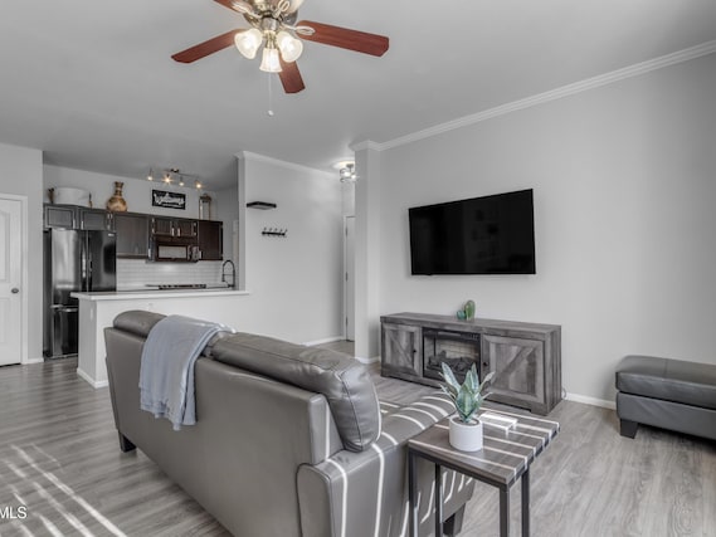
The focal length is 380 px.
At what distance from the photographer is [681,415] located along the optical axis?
254 cm

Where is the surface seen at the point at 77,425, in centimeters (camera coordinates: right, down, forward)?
(-211, 118, 278)

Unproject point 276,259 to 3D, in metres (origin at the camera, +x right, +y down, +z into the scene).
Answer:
(-1.16, -0.12, 5.36)

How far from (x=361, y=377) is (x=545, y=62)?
299 cm

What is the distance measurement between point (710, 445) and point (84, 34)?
489cm

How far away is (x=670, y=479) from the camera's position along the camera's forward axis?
217 centimetres

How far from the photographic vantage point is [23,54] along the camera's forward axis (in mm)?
2661

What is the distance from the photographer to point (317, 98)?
11.5ft

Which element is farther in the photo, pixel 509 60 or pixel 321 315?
pixel 321 315

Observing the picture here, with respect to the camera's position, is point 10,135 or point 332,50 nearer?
point 332,50

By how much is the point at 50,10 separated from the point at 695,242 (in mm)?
4558

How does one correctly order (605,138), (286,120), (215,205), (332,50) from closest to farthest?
(332,50), (605,138), (286,120), (215,205)

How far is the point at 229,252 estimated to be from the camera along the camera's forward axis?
23.7 ft

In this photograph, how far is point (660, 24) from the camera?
2.61 meters

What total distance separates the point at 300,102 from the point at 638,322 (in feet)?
11.2

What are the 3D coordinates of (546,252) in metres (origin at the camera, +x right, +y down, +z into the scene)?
(1.71, -0.15, 3.57)

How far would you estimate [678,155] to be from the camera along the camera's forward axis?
2968mm

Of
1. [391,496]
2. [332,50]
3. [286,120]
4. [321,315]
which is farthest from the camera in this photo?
[321,315]

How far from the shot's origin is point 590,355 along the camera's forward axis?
334cm

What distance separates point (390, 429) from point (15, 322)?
537 cm

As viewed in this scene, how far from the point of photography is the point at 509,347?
10.8 feet

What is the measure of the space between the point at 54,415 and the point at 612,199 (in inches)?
191

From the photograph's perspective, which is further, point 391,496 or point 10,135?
point 10,135
